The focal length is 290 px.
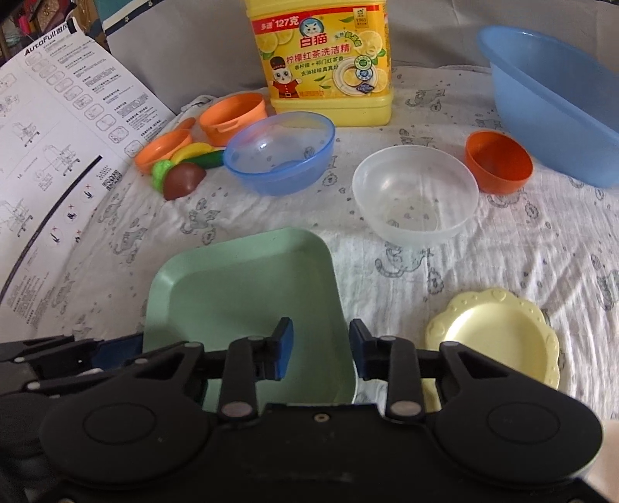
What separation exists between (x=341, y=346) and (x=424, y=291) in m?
0.073

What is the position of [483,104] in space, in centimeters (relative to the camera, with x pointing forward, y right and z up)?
(30.1, 21.8, 20.2)

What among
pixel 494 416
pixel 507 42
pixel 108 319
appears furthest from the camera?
pixel 507 42

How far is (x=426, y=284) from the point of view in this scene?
0.189 metres

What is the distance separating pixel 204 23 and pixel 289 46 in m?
0.286

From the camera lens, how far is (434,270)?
19.4 centimetres

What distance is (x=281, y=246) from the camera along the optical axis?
0.194m

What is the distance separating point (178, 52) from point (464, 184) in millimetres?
571

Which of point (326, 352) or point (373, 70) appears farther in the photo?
point (373, 70)

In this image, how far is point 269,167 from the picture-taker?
27.9 centimetres

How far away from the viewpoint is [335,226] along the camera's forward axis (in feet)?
0.751

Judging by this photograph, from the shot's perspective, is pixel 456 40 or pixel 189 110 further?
pixel 189 110

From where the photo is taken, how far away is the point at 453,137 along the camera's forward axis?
27.0 cm

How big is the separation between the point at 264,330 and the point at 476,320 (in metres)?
0.136

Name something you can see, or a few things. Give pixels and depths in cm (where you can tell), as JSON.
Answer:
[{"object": "pale green square plate", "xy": [239, 286], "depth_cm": 19.0}, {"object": "yellow scalloped plate", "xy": [495, 337], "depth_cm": 15.6}, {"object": "printed instruction sheet", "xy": [58, 155]}, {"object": "small orange bowl", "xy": [499, 163], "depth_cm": 22.4}, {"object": "blue bowl", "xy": [279, 155], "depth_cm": 28.9}, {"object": "clear bowl", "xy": [415, 193]}]

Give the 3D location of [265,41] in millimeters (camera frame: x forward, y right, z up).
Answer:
(246, -61, 233)

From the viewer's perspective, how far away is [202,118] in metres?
0.333

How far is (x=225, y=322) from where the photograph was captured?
0.176 m
